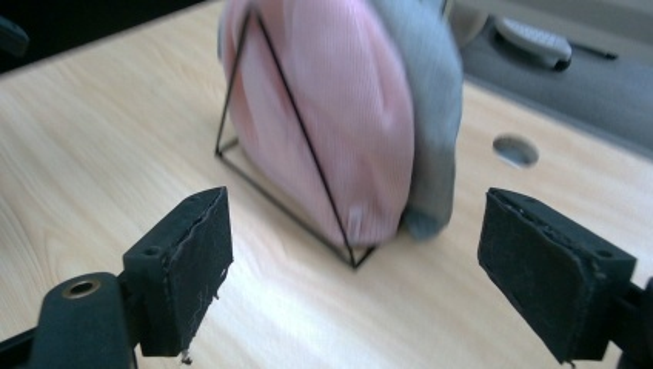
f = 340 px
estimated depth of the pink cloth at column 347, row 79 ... 0.18 m
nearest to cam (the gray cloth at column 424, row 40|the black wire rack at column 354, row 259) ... the gray cloth
